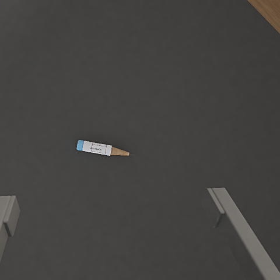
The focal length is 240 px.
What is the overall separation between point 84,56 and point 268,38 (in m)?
0.278

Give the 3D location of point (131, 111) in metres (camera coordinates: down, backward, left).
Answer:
(-0.045, -0.370, 0.015)

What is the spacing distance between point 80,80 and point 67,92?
2.7 centimetres

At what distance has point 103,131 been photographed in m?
0.365

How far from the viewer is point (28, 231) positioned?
0.352 meters

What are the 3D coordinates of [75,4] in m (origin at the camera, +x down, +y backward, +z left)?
(-0.209, -0.353, 0.099)

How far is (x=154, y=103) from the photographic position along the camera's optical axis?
37.5 centimetres

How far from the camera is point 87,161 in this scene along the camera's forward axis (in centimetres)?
36.2

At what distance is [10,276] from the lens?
349mm

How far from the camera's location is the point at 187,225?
1.274 ft

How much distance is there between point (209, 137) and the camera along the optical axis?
38.9 centimetres

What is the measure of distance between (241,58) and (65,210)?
0.357 m

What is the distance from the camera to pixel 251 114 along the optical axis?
1.304ft

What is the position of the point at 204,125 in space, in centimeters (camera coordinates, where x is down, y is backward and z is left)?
(-2.2, -38.7, -9.5)

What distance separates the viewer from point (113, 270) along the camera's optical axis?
0.374 m
